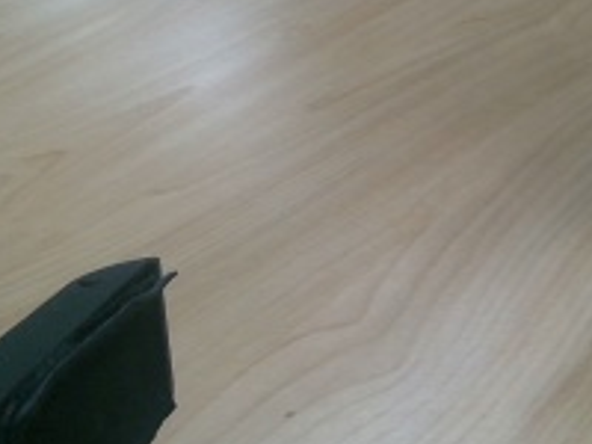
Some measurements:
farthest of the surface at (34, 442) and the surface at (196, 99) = the surface at (196, 99)
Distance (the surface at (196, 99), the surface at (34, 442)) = 28.8 cm
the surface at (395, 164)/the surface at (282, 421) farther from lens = the surface at (395, 164)
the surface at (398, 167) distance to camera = 30.4 cm
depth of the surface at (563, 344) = 23.8 cm
